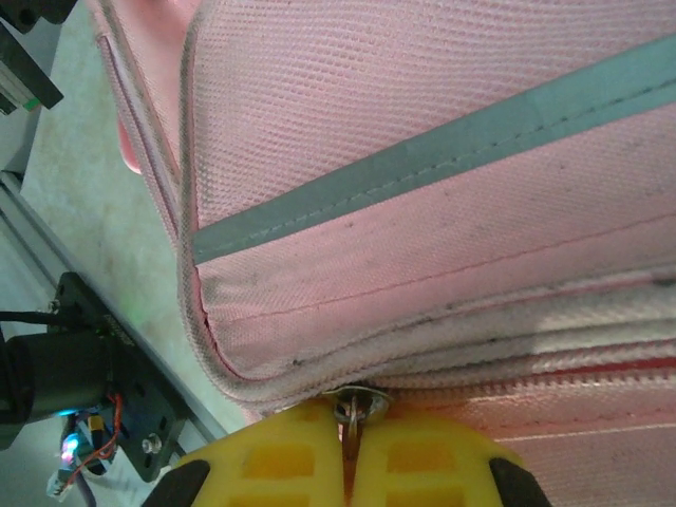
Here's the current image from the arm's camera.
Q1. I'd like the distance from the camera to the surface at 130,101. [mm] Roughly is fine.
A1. 130

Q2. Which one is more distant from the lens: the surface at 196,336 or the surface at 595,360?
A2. surface at 196,336

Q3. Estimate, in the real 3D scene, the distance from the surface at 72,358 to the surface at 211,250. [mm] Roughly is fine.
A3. 263

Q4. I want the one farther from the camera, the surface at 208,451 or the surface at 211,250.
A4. surface at 211,250

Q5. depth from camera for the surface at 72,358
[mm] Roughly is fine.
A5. 299

